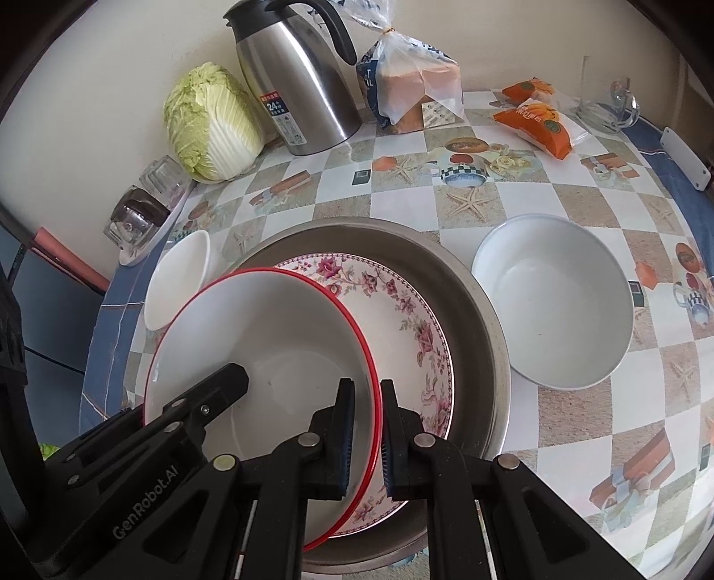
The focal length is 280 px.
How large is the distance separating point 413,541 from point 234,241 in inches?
13.97

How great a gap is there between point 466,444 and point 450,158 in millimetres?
286

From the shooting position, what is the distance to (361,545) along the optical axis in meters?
0.104

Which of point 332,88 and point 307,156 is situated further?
point 307,156

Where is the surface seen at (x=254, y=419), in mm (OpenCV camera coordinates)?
(-62, 60, 141)

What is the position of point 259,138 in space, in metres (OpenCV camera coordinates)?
(-0.168, -0.290, 0.362)

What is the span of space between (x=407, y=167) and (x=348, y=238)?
0.510 ft

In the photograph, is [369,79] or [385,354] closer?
[385,354]

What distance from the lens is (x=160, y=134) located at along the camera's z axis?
1.295ft

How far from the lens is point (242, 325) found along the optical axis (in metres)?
0.136

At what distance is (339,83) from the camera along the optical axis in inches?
10.84

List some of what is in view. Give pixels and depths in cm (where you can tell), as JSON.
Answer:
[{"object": "glass jug", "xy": [612, 107]}, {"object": "floral plate", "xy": [402, 321], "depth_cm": 16.4}, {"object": "white squarish bowl", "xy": [179, 281], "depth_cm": 28.2}, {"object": "round white bowl", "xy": [554, 299], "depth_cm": 16.1}, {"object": "steel basin", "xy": [473, 312], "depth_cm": 13.5}]

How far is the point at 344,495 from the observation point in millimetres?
65

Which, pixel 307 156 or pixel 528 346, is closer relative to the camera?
pixel 528 346

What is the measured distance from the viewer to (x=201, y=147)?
0.978 ft

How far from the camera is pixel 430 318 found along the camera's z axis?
141 mm

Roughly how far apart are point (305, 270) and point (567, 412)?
21.5 centimetres

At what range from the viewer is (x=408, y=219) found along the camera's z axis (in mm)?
247
